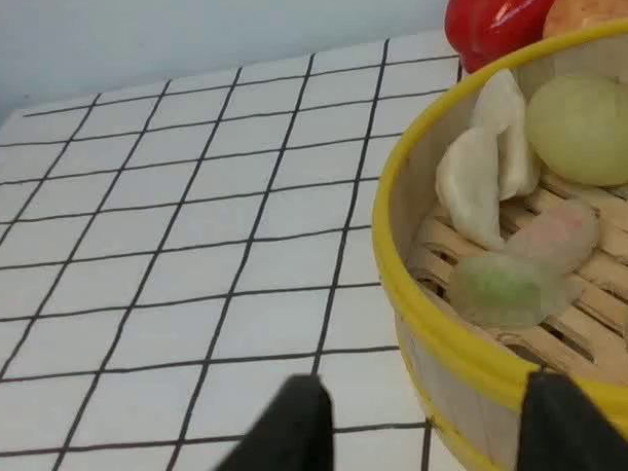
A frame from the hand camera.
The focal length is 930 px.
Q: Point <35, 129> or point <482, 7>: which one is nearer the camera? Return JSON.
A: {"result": "point <482, 7>"}
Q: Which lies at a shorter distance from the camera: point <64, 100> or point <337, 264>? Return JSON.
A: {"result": "point <337, 264>"}
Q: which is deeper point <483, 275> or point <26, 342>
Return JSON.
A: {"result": "point <26, 342>"}
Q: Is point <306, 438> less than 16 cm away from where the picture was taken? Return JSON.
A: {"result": true}
